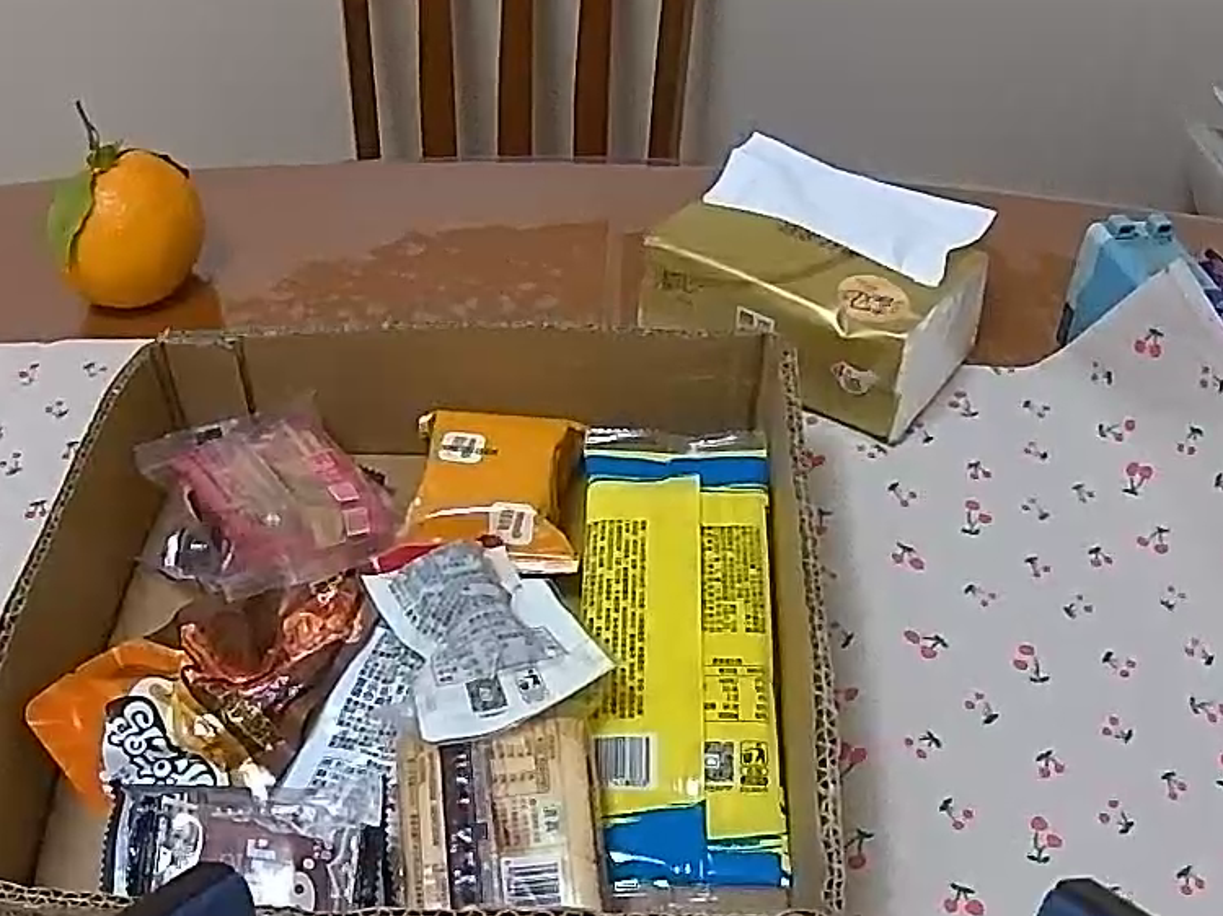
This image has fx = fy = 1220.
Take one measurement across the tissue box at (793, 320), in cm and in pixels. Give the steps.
Real span ≈ 15.1 cm
Edge pixels: (639, 295), (969, 349)
Span in the image = √((969 − 639)² + (349 − 295)²) = 334 px
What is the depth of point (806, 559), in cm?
36.7
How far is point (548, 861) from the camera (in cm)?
33.4
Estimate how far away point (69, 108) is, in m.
1.259
